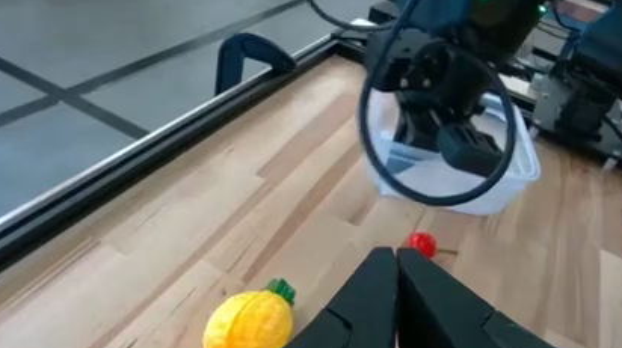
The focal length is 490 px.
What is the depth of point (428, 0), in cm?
34.5
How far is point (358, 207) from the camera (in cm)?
46.7
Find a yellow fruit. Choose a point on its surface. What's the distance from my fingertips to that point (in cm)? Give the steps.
Where the fingertips would meet: at (403, 274), depth ≈ 11.0 cm
Yellow fruit: at (252, 321), depth ≈ 29.3 cm
Forward = object depth − fingertip depth = 29.3 − 11.0 = 18.3 cm
Right of the fingertips ≈ -7.3 cm
Down from the fingertips ≈ 6.1 cm
Total distance = √(forward² + right² + down²) = √(18.3² + (-7.3)² + 6.1²) = 20.6 cm
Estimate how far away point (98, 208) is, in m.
0.390
